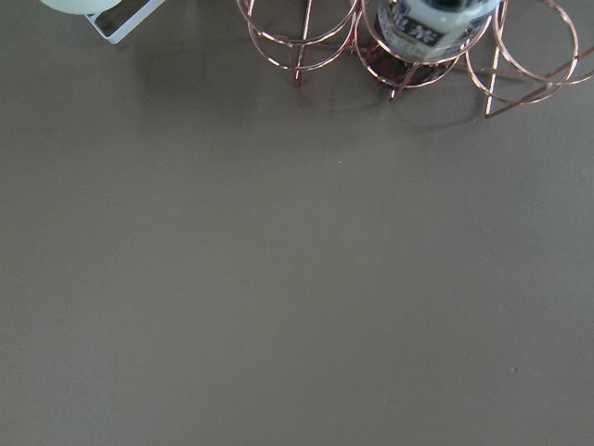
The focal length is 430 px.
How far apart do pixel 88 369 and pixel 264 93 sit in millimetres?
325

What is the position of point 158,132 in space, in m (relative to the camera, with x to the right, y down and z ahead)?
(-0.135, -0.090, 0.417)

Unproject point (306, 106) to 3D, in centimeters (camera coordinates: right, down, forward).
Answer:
(0.9, -11.3, 40.9)

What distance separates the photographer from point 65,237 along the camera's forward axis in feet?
1.40

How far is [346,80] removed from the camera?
406 millimetres

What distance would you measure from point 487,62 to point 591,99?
10.1cm

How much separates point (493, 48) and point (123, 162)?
1.197 ft

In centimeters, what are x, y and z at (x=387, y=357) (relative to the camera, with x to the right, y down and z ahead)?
(8.7, 12.7, 41.7)

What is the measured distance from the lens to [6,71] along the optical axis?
0.42 meters

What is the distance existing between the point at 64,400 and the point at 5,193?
0.22 meters

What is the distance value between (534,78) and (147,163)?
366 millimetres

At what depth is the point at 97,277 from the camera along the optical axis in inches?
16.86

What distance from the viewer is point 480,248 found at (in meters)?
0.41

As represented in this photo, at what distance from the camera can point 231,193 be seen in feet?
1.37

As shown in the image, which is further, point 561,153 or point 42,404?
point 42,404

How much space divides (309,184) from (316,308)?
0.12 m

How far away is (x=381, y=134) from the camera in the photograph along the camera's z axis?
40.7 cm

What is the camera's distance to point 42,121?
0.42 meters

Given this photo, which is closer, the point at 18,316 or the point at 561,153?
the point at 561,153

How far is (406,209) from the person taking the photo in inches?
16.10
